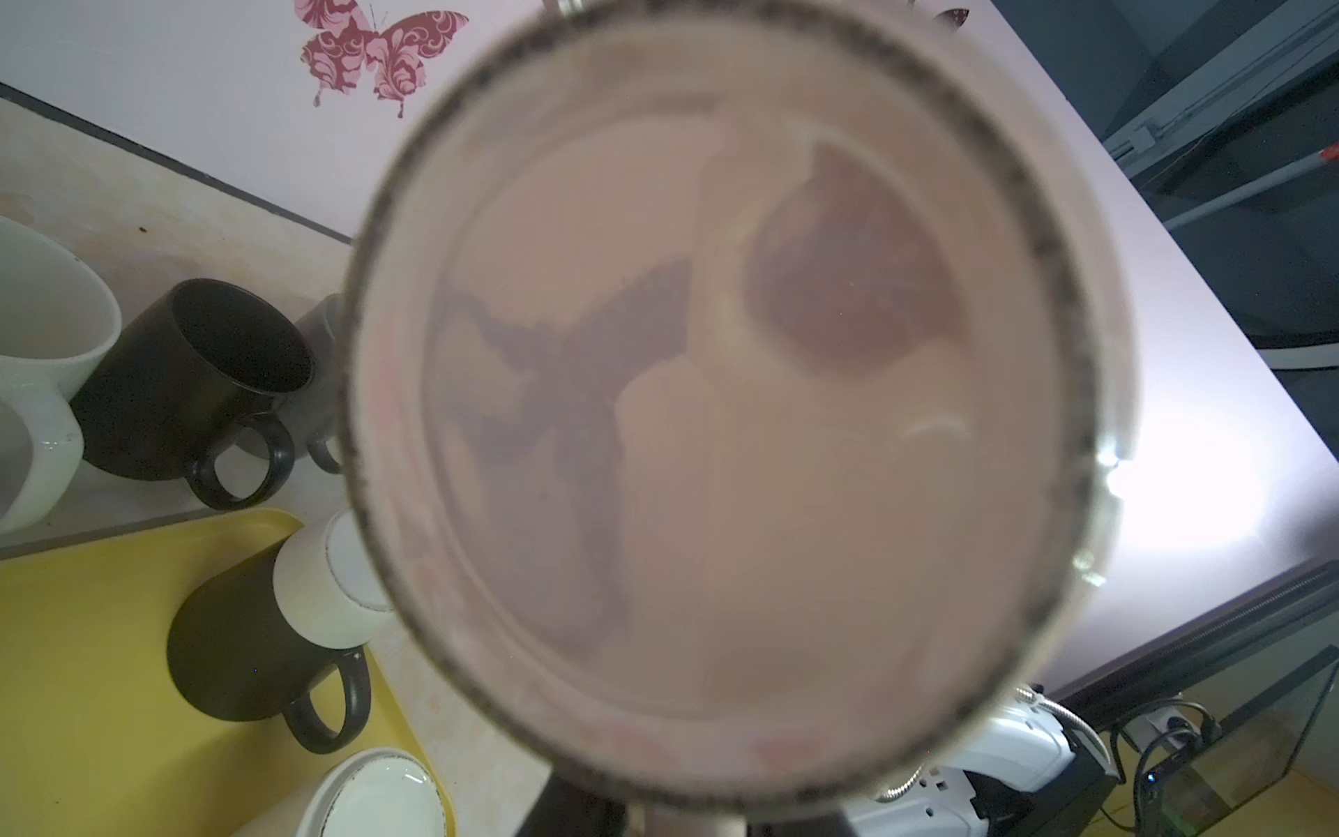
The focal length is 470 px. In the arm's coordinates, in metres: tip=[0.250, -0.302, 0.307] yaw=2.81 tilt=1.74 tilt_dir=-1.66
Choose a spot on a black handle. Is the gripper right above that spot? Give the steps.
Black handle: at (304, 722)
Going straight down, the gripper lands: below the image
Offset right in the image ≈ 0.004 m
Offset up in the image ≈ 0.162 m
Image right, in the arm's axes = (cos(yaw), sin(yaw)) = (cos(2.81), sin(2.81)) = (-0.946, 0.326)
Image up, in the arm's axes = (-sin(yaw), cos(yaw)) = (-0.326, -0.946)
Move = offset right × image right + offset up × image up = 0.004 × (-0.946, 0.326) + 0.162 × (-0.326, -0.946) = (-0.057, -0.152) m
New position = tip + move = (0.250, -0.302) + (-0.057, -0.152) = (0.193, -0.454) m
Length of the move = √((-0.057)² + (-0.152)²) = 0.162 m
Lined up (within 0.02 m)? 0.162 ≥ 0.02, so no
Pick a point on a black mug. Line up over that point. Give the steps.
Black mug: at (197, 370)
Going straight down, the gripper lands: below the image
Offset right in the image ≈ -0.180 m
Offset up in the image ≈ 0.177 m
Image right, in the arm's axes = (cos(yaw), sin(yaw)) = (cos(2.81), sin(2.81)) = (-0.946, 0.326)
Image up, in the arm's axes = (-sin(yaw), cos(yaw)) = (-0.326, -0.946)
Move = offset right × image right + offset up × image up = -0.180 × (-0.946, 0.326) + 0.177 × (-0.326, -0.946) = (0.113, -0.226) m
New position = tip + move = (0.250, -0.302) + (0.113, -0.226) = (0.363, -0.528) m
Length of the move = √(0.113² + (-0.226)²) = 0.253 m
Lined up to begin with (within 0.02 m)? 0.253 ≥ 0.02, so no
